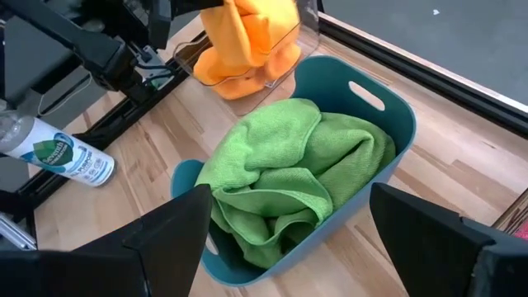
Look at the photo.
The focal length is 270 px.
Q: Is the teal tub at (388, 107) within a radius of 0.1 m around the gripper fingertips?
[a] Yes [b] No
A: b
